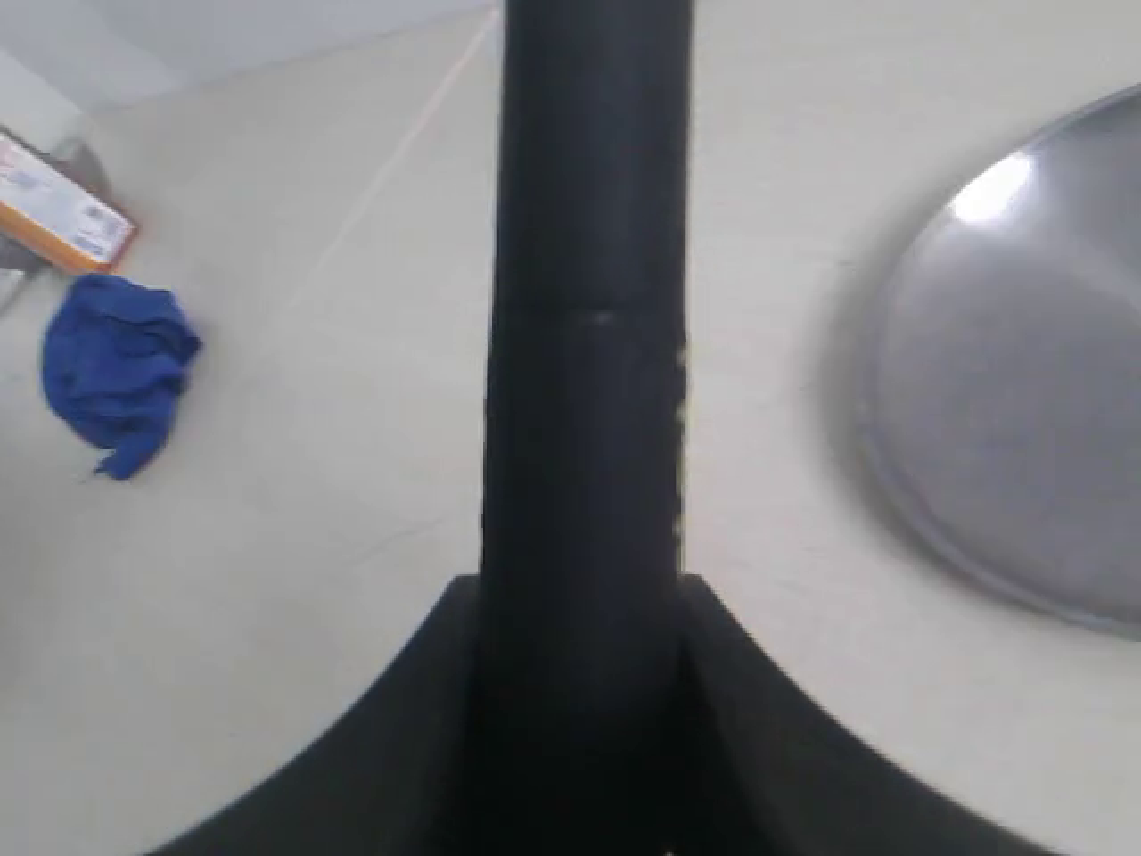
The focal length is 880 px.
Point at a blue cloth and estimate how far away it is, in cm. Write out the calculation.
Location: (120, 343)
Edges: (86, 439), (142, 288)
Apparent span = √((142 - 86)² + (439 - 288)²) = 161 px
True span ≈ 13.3 cm
Distance = focal length · true span / apparent span = 880 · 13.3 / 161 = 72.7 cm
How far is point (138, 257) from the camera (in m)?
0.984
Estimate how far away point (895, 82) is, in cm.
41.5
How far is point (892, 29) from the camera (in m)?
0.436
